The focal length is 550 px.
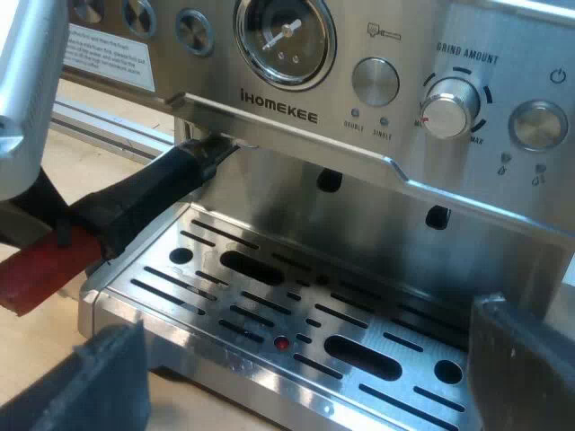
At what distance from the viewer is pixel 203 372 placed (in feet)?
1.270

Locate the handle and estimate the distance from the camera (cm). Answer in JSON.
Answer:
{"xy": [153, 197], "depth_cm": 29.0}

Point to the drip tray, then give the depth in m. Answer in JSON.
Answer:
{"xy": [269, 305], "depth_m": 0.412}

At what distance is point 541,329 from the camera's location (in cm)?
9.0

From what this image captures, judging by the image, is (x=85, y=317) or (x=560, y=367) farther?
(x=85, y=317)

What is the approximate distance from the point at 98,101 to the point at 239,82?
1.754 feet

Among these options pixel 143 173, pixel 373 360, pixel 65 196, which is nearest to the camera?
pixel 143 173

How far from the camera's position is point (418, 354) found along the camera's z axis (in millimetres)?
386

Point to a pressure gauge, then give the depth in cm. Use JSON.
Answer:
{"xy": [285, 36], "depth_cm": 22.7}

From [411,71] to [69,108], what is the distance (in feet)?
1.821

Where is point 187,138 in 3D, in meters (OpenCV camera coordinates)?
(-0.086, -0.069, 0.436)

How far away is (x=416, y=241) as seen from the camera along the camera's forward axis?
0.403 metres

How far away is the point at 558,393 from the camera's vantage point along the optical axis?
3.16 inches

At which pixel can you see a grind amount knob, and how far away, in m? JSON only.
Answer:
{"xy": [452, 106], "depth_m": 0.199}

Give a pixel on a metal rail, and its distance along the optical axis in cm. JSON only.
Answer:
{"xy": [100, 120], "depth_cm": 64.3}

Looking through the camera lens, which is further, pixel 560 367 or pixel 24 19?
pixel 24 19

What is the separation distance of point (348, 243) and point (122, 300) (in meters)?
0.177

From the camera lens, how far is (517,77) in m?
0.194

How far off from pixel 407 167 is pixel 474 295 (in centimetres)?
20.4

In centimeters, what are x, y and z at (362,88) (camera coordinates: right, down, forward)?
(2.7, -5.6, 22.3)

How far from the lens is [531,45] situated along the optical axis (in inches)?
7.31

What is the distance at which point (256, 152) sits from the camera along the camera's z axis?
1.394 ft
